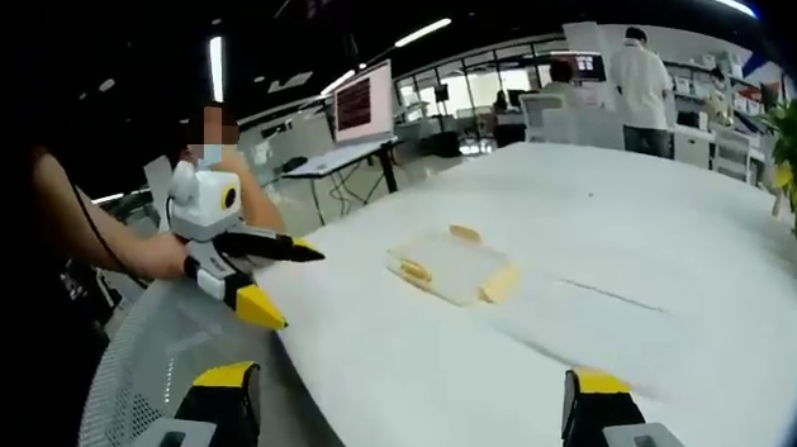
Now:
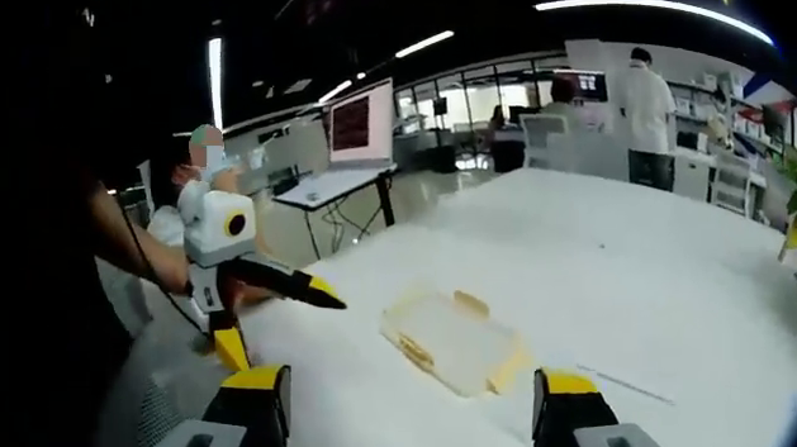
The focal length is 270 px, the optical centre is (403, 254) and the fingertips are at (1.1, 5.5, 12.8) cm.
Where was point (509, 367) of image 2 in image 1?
[502, 282]
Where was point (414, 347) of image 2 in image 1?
[414, 266]
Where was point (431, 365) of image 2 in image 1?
[428, 282]
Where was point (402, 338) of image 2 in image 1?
[403, 263]
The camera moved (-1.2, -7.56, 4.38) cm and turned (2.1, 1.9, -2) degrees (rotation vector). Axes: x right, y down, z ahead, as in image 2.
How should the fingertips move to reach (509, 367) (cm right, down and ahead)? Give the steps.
In image 1: (502, 282)
Lens distortion: too large to triangulate
Depth by eye ≈ 26.1 cm
Right of the camera ≈ 11.6 cm
Down from the camera ≈ 12.4 cm
Offset = (right, down, depth) - fingertips = (11.6, 12.4, 26.1) - (1.1, 5.5, 12.8) = (10.5, 6.9, 13.3) cm
Between the fingers? no
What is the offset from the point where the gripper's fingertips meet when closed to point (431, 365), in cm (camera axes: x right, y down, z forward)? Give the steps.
In image 1: (428, 282)
Lens distortion: too large to triangulate
Depth by eye ≈ 28.1 cm
Right of the camera ≈ 3.1 cm
Down from the camera ≈ 12.3 cm
Offset = (right, down, depth) - fingertips = (3.1, 12.3, 28.1) - (1.1, 5.5, 12.8) = (2.0, 6.8, 15.3) cm
Between the fingers? no
